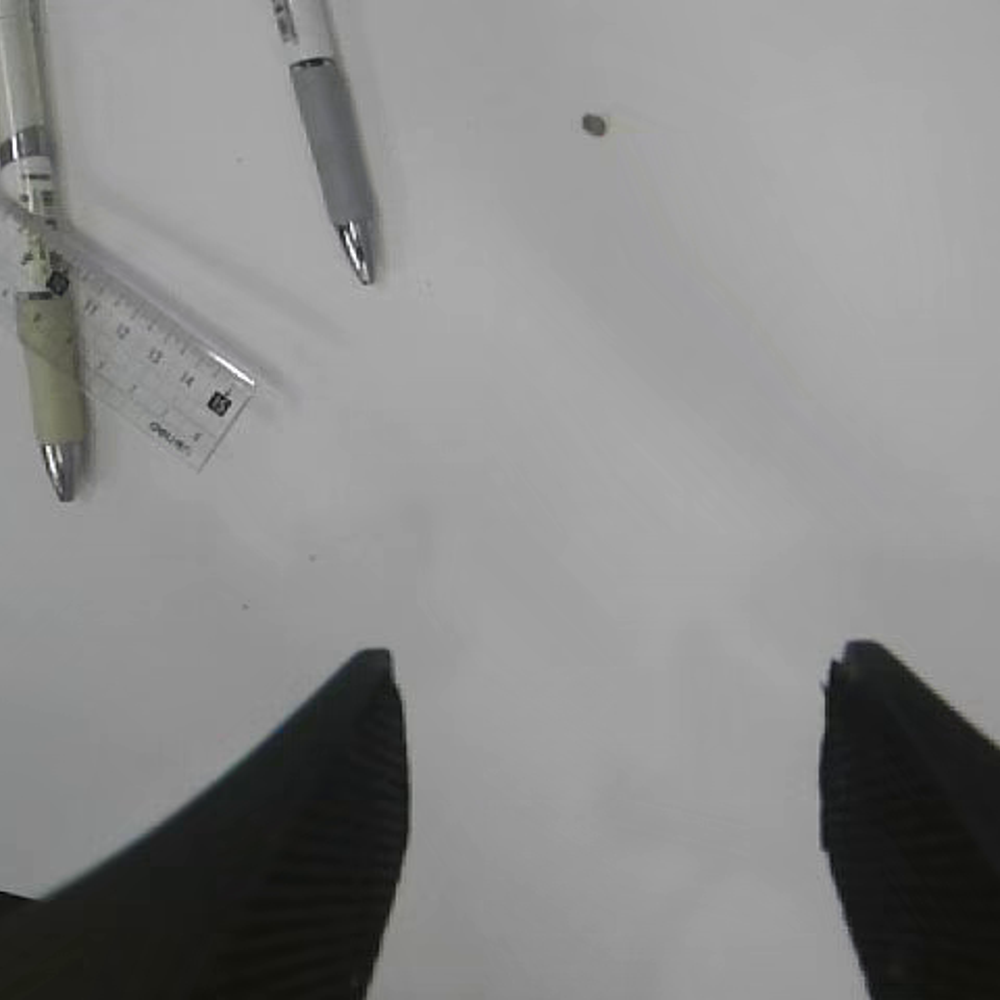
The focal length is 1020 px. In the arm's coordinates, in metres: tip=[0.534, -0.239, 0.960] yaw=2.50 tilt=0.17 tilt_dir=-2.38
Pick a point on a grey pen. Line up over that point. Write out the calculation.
Grey pen: at (332, 167)
Where the gripper would land: (582, 398)
Offset right in the image ≈ -0.063 m
Offset up in the image ≈ 0.061 m
Image right, in the arm's axes = (cos(yaw), sin(yaw)) = (cos(2.50), sin(2.50)) = (-0.801, 0.598)
Image up, in the arm's axes = (-sin(yaw), cos(yaw)) = (-0.598, -0.801)
Move = offset right * image right + offset up * image up = -0.063 * (-0.801, 0.598) + 0.061 * (-0.598, -0.801) = (0.014, -0.087) m
Target = tip + move = (0.534, -0.239) + (0.014, -0.087) = (0.548, -0.326) m
Distance to move = sqrt(0.014^2 + (-0.087)^2) = 0.088 m
Lined up before the move (within 0.02 m)? 0.088 >= 0.02, so no
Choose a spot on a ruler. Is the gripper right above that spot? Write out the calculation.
Ruler: at (151, 365)
Where the gripper would land: (582, 398)
Offset right in the image ≈ -0.109 m
Offset up in the image ≈ 0.012 m
Image right, in the arm's axes = (cos(yaw), sin(yaw)) = (cos(2.50), sin(2.50)) = (-0.801, 0.598)
Image up, in the arm's axes = (-sin(yaw), cos(yaw)) = (-0.598, -0.801)
Move = offset right * image right + offset up * image up = -0.109 * (-0.801, 0.598) + 0.012 * (-0.598, -0.801) = (0.080, -0.075) m
Target = tip + move = (0.534, -0.239) + (0.080, -0.075) = (0.614, -0.314) m
Distance to move = sqrt(0.080^2 + (-0.075)^2) = 0.110 m
Lined up (within 0.02 m)? 0.110 >= 0.02, so no
